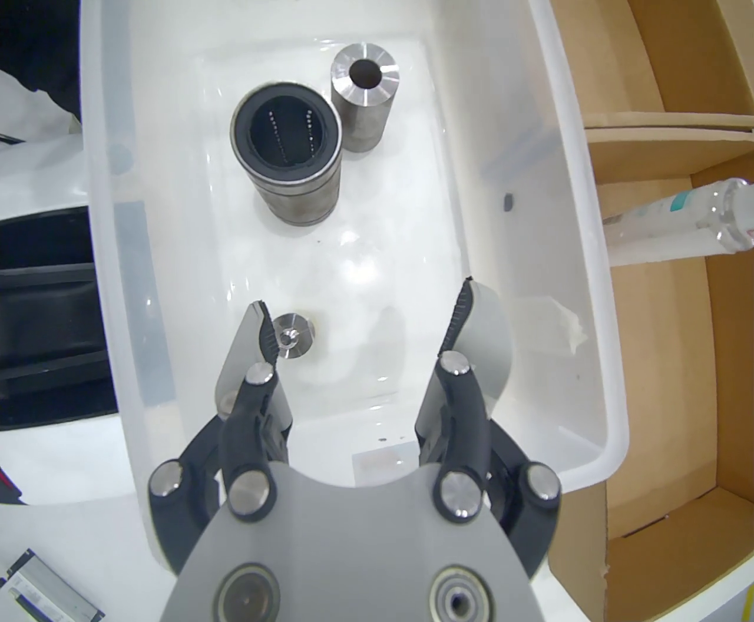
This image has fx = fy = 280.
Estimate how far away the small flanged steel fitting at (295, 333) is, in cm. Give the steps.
Actual size ≈ 2.8 cm
Edges: (291, 313), (300, 356)
Size in the image = √((300 − 291)² + (356 − 313)²) = 44 px
Distance from the camera = focal length × actual size ÷ size in the image = 280 × 2.8 ÷ 44 = 17.8 cm
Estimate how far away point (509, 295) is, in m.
0.17
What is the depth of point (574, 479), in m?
0.12
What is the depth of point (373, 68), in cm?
15.2
